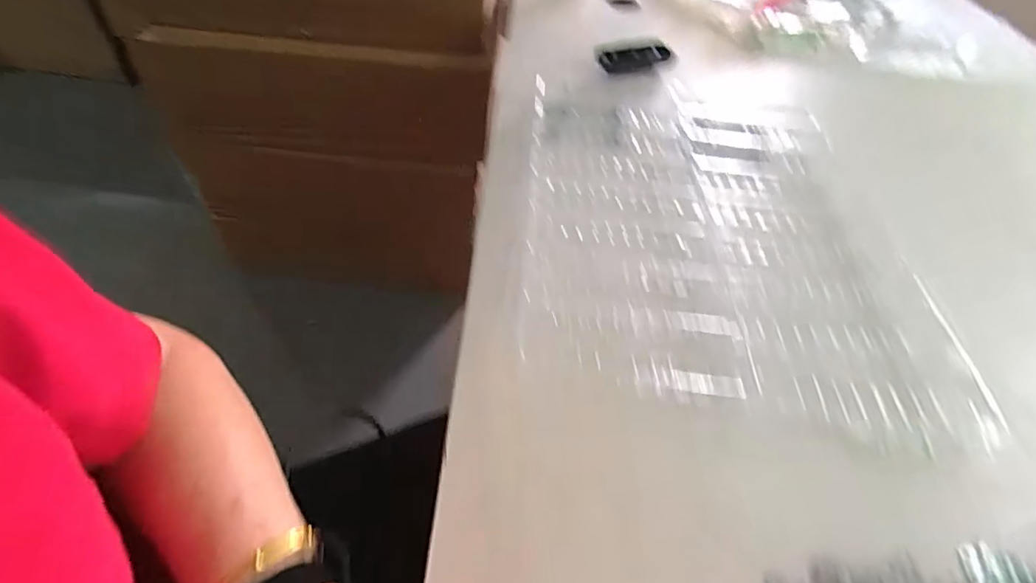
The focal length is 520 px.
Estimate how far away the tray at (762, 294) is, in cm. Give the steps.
Endpoints: (519, 351), (965, 351)
Actual span ≈ 43.0 cm
Span in pixels = 965 - 519 = 446 px
Depth = focal length · actual span / span in pixels = 520 · 43.0 / 446 = 50.1 cm
